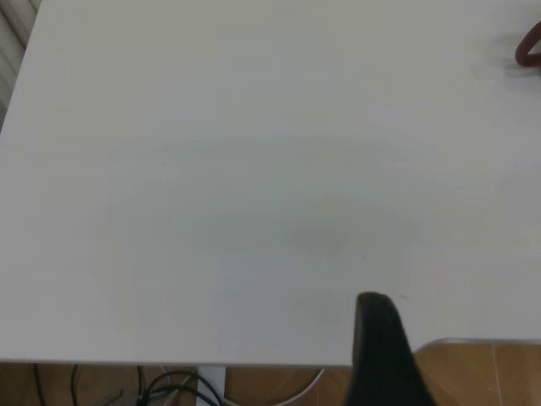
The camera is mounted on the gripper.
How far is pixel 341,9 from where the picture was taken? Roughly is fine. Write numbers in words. sixty-one centimetres
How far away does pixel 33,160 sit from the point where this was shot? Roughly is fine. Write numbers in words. fifty-four centimetres
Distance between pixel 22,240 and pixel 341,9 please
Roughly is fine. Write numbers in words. forty-two centimetres
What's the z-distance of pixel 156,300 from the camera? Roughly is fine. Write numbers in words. forty-seven centimetres
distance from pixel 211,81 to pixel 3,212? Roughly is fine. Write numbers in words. twenty-five centimetres
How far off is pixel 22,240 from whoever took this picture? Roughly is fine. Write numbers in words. fifty centimetres
